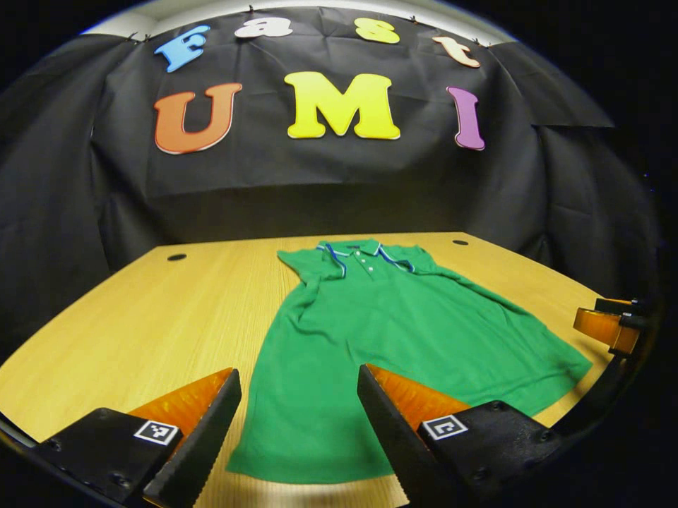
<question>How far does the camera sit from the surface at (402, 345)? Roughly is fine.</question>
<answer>It's 9 inches away.</answer>
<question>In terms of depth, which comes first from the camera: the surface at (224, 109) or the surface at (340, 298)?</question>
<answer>Going with the surface at (340, 298).</answer>
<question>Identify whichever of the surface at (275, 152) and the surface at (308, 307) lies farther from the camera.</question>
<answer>The surface at (275, 152) is deeper.</answer>
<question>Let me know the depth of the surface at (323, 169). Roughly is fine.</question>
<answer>24 inches, roughly.</answer>
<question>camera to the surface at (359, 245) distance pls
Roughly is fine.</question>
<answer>Somewhere near 22 inches.</answer>
